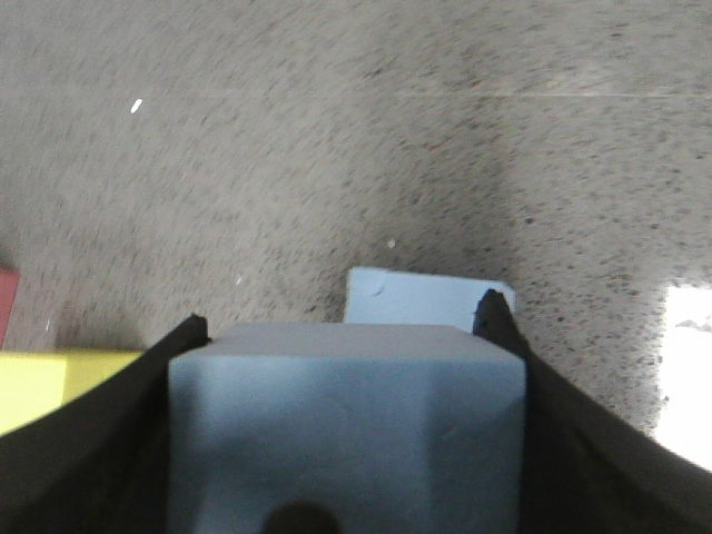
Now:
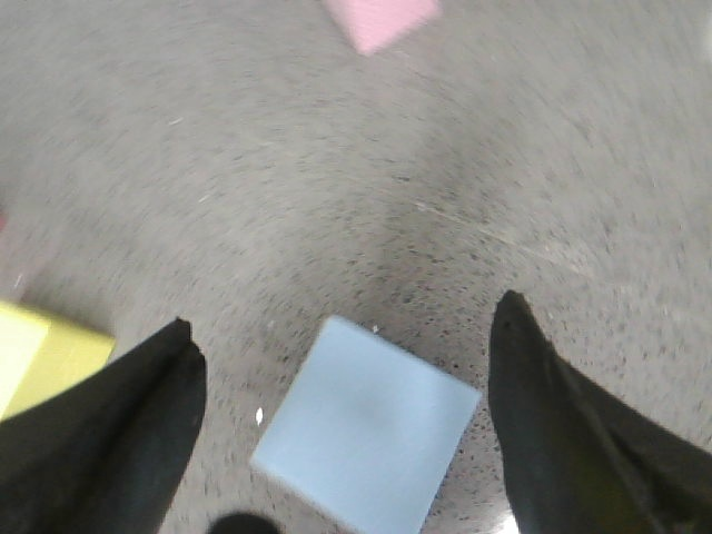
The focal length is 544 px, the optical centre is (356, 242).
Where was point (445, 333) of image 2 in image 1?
[465, 219]
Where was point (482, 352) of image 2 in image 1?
[510, 224]
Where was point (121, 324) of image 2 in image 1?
[149, 325]
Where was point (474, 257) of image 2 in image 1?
[472, 127]
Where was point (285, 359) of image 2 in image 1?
[312, 310]
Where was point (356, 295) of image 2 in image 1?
[361, 216]
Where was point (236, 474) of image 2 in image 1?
hidden
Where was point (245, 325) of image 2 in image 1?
[263, 285]
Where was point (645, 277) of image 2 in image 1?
[678, 71]
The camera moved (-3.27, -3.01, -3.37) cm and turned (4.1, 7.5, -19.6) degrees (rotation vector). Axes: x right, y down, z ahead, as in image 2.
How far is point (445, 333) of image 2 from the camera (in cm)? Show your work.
In image 1: (465, 219)
Lens distortion: small
Corrected for the turn = (465, 219) rotated by (-4.1, -7.5, 19.6) degrees = (389, 283)
Disparity in x = 389 − 445 = -56 px
Pixels from centre = 389 − 356 = 33 px
Depth = (focal length × move right − pixels from centre × move ahead) / disparity = (544 × (-3.27) − 33 × (-3.37)) / (-56) = (-1778.88 − (-111.21)) / (-56) = -1667.67 / (-56) = 29.8 cm
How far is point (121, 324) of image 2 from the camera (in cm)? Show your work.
In image 1: (149, 325)
Lens distortion: small
Corrected for the turn = (149, 325) rotated by (-4.1, -7.5, 19.6) degrees = (37, 278)
Disparity in x = 37 − 121 = -84 px
Pixels from centre = 37 − 356 = -319 px
Depth = (focal length × move right − pixels from centre × move ahead) / disparity = (544 × (-3.27) − (-319) × (-3.37)) / (-84) = (-1778.88 − 1075.03) / (-84) = -2853.91 / (-84) = 34.0 cm
